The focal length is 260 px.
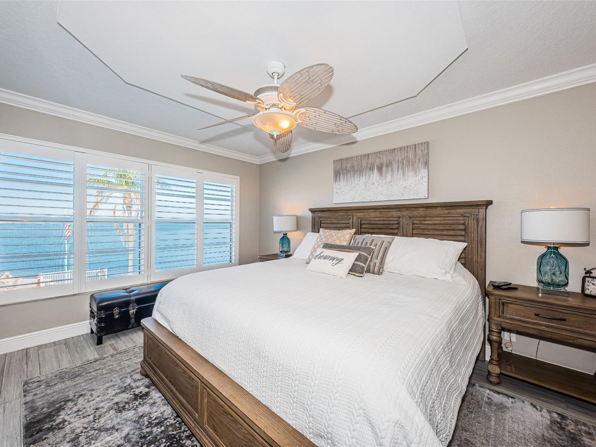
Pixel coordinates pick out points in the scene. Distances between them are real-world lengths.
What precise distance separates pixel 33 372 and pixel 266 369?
2.46 m

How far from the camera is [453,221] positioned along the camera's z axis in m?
2.62

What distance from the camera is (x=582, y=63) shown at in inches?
76.1

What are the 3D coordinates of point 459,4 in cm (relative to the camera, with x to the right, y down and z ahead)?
(92, -124, 144)

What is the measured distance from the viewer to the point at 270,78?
7.20 ft

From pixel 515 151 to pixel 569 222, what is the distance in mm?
879

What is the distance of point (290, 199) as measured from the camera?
4.35 meters

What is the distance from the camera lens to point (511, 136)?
92.7 inches

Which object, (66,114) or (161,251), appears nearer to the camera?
(66,114)

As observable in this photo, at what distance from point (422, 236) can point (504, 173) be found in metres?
0.94

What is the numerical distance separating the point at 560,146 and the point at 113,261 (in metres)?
4.77

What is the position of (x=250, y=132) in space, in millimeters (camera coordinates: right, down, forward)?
(-642, -1242, 3533)

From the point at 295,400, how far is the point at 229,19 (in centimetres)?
206

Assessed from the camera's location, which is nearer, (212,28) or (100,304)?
(212,28)

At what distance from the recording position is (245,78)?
85.7 inches

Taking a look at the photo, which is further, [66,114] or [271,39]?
[66,114]

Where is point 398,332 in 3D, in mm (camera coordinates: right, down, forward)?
(440, 478, 1118)

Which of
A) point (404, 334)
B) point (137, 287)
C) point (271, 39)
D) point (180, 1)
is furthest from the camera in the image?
point (137, 287)

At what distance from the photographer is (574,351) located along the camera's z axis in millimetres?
2088

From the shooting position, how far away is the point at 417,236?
2.85 meters

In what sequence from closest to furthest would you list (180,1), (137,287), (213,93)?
(180,1) → (213,93) → (137,287)

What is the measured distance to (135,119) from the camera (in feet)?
10.4

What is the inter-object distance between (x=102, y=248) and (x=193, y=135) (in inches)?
73.3
